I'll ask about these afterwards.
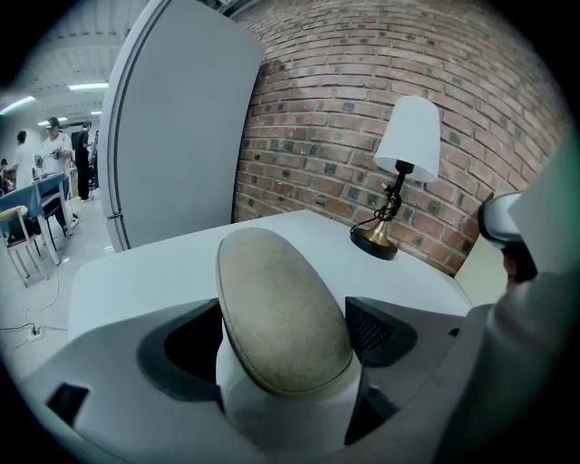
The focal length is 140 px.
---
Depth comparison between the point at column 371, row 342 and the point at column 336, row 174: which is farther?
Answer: The point at column 336, row 174.
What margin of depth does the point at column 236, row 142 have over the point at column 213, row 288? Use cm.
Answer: Around 41cm.
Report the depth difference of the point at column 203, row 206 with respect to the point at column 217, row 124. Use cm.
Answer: Around 12cm.
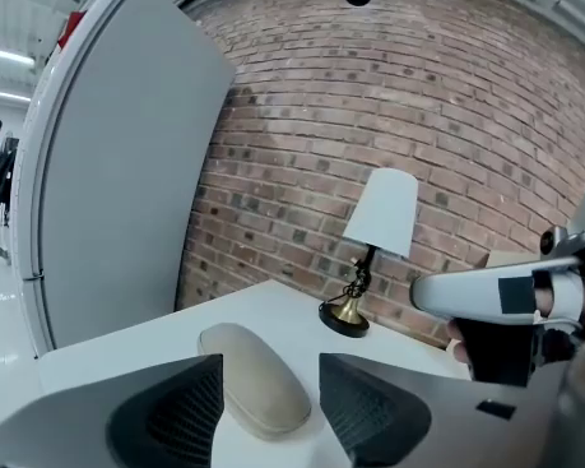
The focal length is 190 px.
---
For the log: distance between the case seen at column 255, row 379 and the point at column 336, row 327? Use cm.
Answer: Around 29cm.
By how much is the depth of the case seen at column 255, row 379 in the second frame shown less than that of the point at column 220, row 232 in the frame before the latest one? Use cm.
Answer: 7cm.
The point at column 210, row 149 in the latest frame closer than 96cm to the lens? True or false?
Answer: True.
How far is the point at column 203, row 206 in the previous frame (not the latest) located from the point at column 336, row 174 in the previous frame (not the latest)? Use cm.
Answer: Around 56cm.
